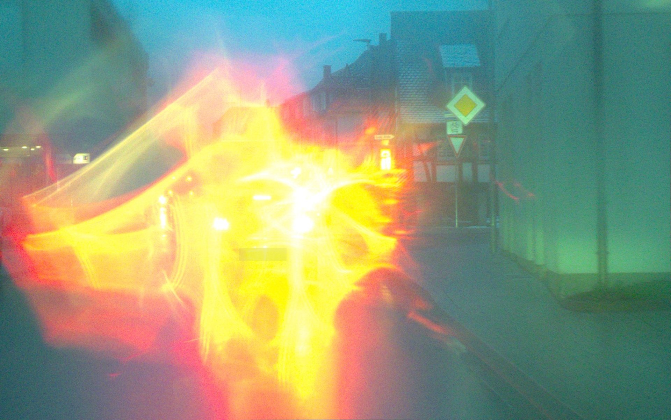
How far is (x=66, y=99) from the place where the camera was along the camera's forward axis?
53.8 m

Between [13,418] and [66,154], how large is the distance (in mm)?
47351

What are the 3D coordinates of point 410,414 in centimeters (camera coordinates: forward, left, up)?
(796, -51, -137)

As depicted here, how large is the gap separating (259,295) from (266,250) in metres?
0.68

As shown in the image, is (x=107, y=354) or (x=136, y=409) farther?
(x=107, y=354)

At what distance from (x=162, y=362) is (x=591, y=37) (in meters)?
6.71

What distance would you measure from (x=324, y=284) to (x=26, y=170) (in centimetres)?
3830

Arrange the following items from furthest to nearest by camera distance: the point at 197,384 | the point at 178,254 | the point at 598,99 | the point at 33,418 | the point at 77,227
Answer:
the point at 77,227, the point at 178,254, the point at 598,99, the point at 197,384, the point at 33,418

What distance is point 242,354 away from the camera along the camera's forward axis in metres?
17.6

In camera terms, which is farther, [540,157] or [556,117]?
[540,157]

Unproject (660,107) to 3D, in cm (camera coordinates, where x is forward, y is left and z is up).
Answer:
(1387, -379, 113)

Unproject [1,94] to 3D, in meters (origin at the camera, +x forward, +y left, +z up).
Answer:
(53.65, 14.86, 4.95)

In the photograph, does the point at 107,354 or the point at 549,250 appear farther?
the point at 549,250

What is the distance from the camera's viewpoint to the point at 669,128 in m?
13.8

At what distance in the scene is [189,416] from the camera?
7.98m

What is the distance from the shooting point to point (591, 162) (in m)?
13.9

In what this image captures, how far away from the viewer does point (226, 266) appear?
1762 centimetres

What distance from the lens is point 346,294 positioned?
57.7 ft

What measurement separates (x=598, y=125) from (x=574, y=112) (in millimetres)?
308

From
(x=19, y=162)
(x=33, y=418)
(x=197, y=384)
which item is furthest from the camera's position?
(x=19, y=162)

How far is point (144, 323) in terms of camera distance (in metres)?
12.9

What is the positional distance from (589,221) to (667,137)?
131 cm

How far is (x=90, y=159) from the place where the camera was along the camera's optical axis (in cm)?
5434
